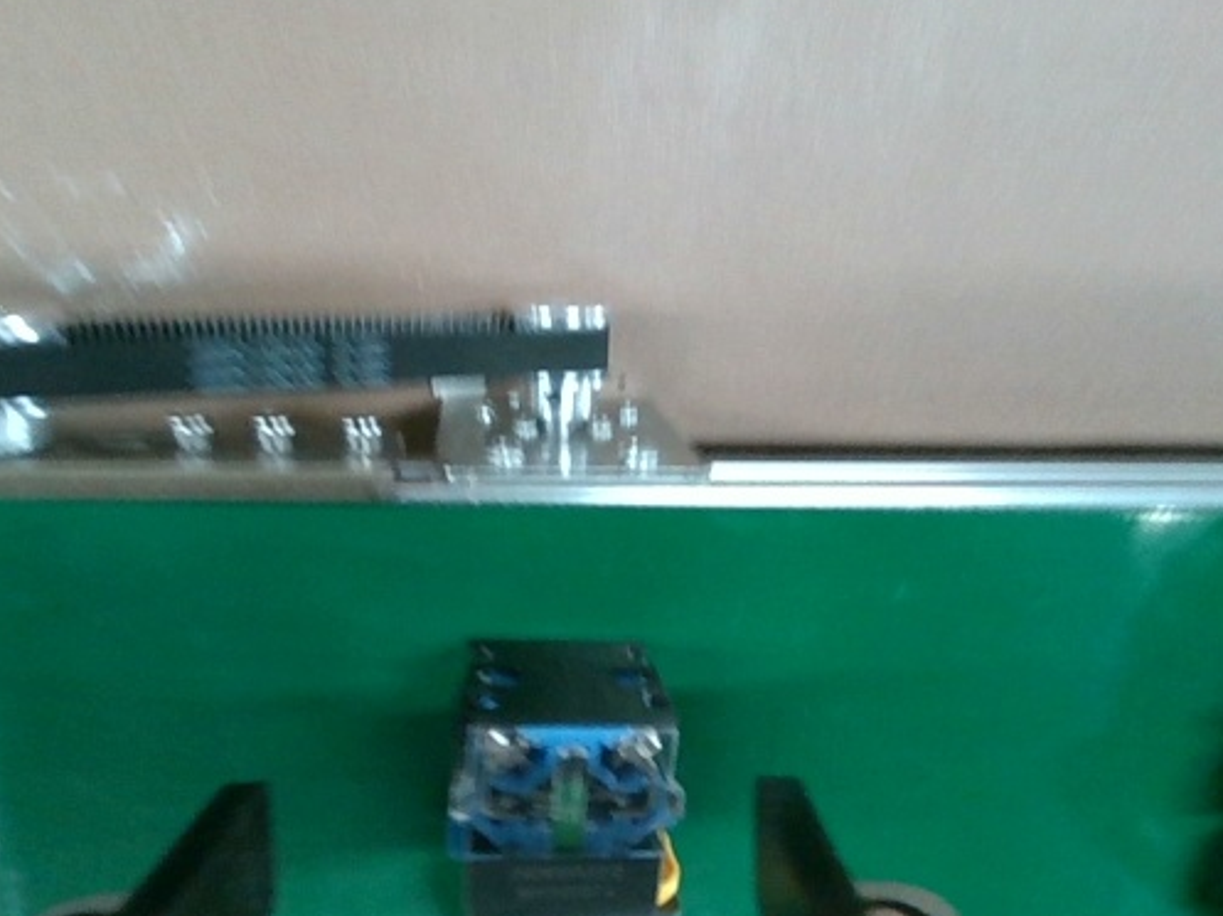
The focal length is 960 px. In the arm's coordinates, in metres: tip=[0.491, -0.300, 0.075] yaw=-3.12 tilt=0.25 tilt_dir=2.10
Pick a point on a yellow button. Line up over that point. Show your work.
Yellow button: pixel (562, 796)
Going straight down, the gripper lands at: (516, 812)
Gap right in the image: about 0.007 m
Gap up in the image: about 0.007 m
Image right, in the arm's axes = (cos(yaw), sin(yaw)) = (cos(-3.12), sin(-3.12)) = (-1.000, -0.022)
Image up, in the arm's axes = (-sin(yaw), cos(yaw)) = (0.022, -1.000)
Move = gap right * image right + gap up * image up = 0.007 * (-1.000, -0.022) + 0.007 * (0.022, -1.000) = (-0.007, -0.007) m
Goal = tip + move = (0.491, -0.300) + (-0.007, -0.007) = (0.484, -0.307) m
Distance to move = sqrt((-0.007)^2 + (-0.007)^2) = 0.010 m
Lined up already (within 0.02 m)? 0.010 < 0.02, so yes
